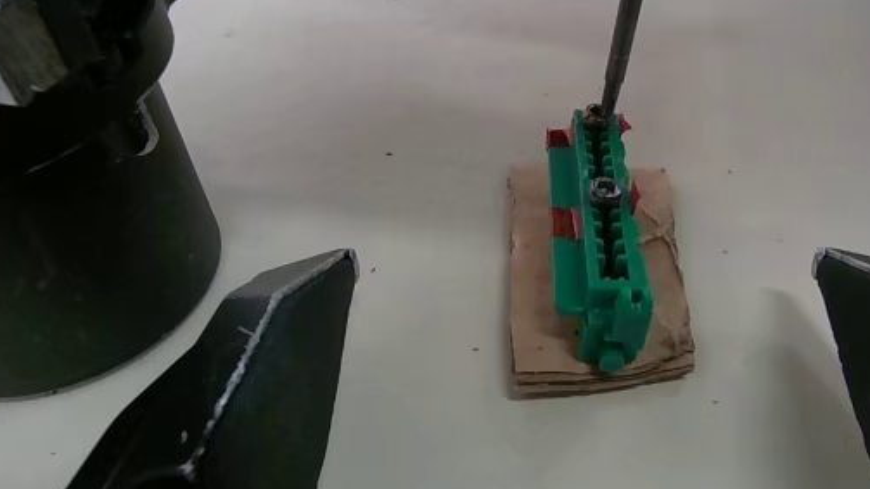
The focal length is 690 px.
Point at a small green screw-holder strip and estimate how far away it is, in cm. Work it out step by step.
Pixel: (597, 265)
Edge pixels: (552, 248), (637, 235)
Apparent size = √((637 − 552)² + (248 − 235)²) = 86 px
Real size ≈ 1.3 cm
Depth = focal length × real size ÷ apparent size = 690 × 1.3 ÷ 86 = 10.4 cm
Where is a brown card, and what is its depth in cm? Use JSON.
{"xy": [547, 368], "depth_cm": 9.7}
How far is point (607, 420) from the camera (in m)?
0.09
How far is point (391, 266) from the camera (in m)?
0.11
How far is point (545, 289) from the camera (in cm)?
10.8
